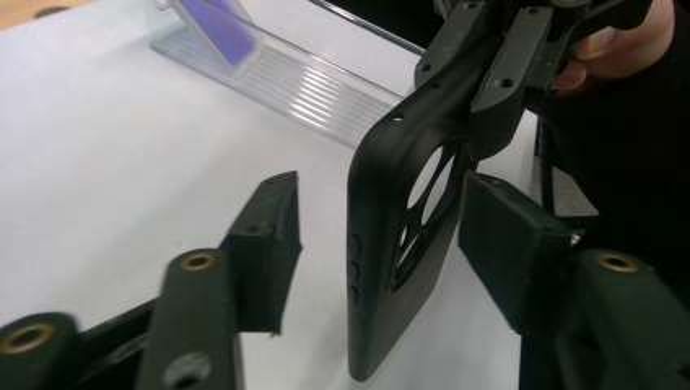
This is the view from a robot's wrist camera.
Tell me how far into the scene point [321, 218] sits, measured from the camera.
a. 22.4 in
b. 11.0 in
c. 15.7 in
b

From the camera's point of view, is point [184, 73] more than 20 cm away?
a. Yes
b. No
a

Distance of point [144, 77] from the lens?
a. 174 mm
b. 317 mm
b

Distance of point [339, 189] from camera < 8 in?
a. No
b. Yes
a

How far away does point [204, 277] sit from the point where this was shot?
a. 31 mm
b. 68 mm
b

